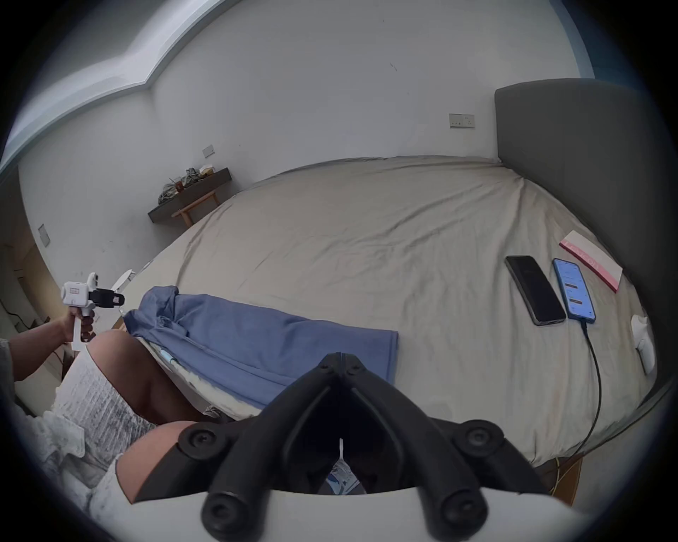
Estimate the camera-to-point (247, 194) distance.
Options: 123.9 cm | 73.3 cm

123.9 cm

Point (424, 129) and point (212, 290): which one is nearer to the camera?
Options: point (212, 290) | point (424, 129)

point (212, 290)

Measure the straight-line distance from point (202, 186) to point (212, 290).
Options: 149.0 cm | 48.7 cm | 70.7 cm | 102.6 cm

149.0 cm

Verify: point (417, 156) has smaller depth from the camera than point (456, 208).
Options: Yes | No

No

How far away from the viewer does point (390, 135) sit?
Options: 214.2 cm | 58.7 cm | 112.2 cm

112.2 cm

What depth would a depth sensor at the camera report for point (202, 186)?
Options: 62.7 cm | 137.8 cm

137.8 cm

